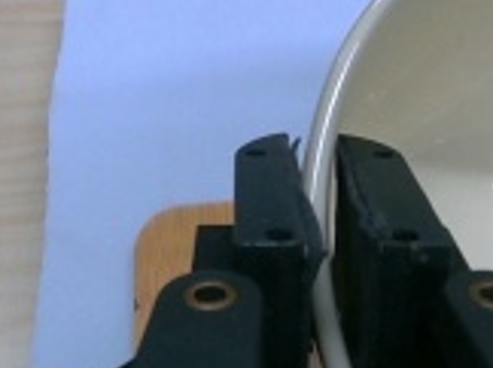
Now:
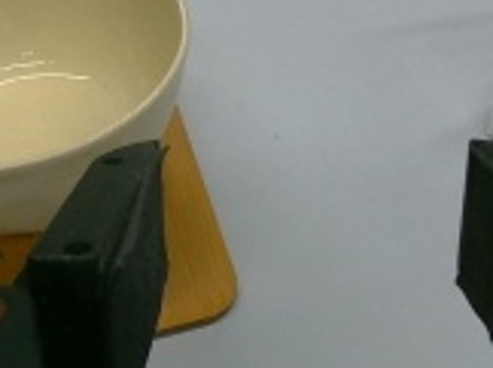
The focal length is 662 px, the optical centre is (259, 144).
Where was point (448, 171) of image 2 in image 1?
out of view
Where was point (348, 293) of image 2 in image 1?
out of view
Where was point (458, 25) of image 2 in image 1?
out of view
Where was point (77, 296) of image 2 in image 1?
on the gripper
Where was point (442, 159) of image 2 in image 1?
out of view
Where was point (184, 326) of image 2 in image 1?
out of view
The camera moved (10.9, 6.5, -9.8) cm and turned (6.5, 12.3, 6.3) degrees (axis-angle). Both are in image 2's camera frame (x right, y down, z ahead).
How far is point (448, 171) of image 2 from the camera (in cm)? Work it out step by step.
Match in image 1: out of view, so can't triangulate
Depth ≈ 27.5 cm
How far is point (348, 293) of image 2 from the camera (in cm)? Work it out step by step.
Match in image 1: out of view, so can't triangulate
Depth ≈ 23.5 cm
